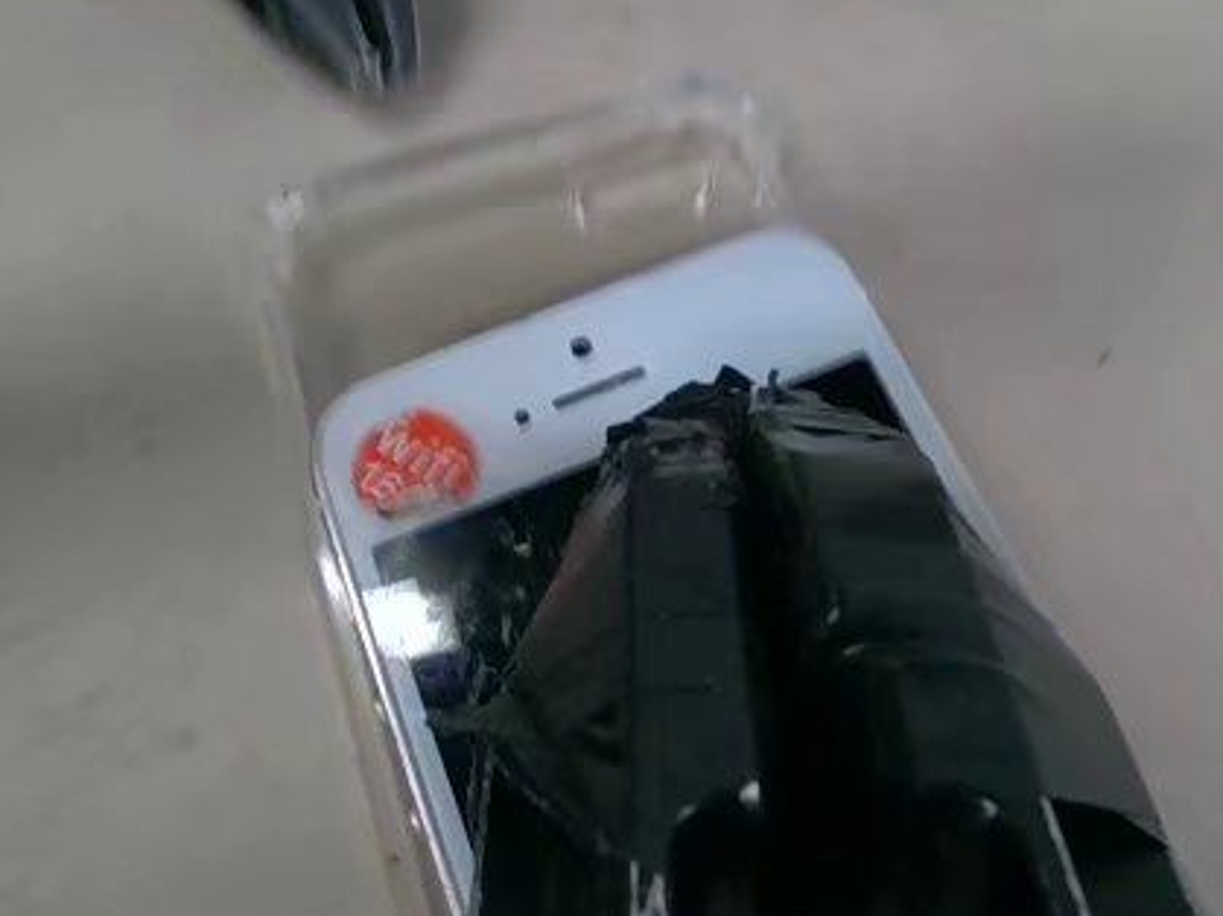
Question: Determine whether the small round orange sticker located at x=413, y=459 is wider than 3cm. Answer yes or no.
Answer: No

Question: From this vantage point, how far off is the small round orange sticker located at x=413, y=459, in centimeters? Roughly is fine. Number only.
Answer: 11

